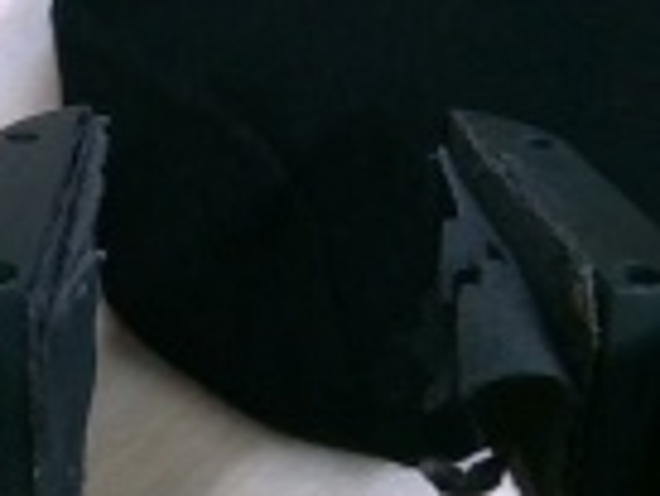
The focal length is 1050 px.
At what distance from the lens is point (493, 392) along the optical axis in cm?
7.9

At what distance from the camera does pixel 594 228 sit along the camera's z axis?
0.265 feet

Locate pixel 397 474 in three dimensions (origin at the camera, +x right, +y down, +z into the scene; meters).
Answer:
(0.007, 0.026, 0.129)

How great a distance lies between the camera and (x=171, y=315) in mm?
108

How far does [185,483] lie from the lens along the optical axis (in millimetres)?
121

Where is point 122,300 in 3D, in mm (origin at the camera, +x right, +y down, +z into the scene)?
(-21, 5, 106)

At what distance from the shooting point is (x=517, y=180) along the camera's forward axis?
0.09 metres

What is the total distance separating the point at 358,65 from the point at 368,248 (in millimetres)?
22

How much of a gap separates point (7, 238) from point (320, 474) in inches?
2.48

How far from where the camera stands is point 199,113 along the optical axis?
112mm

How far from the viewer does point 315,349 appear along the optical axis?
0.11m

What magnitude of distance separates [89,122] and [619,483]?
5.2cm

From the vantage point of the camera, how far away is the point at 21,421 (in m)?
0.07

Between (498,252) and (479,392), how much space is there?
0.01 meters

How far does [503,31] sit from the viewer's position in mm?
134

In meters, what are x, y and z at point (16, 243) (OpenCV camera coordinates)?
(-0.022, 0.000, 0.073)
